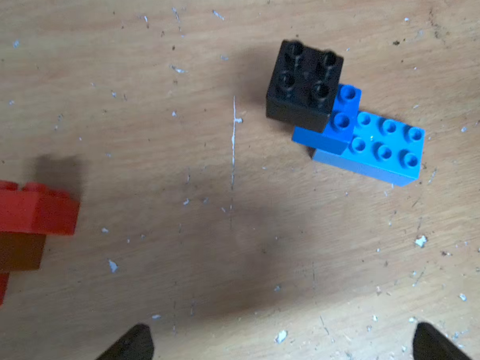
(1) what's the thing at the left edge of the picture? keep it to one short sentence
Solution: it's a stack of red and brown toy bricks, partly cut off by the edge.
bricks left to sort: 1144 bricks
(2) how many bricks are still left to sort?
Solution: 1144 bricks
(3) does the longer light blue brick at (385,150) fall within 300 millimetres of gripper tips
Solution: yes
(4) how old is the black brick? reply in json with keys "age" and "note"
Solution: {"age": null, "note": "can't tell the age from a photo"}
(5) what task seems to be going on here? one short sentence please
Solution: it looks like a robot gripper is stacking or handling toy building bricks on a table.
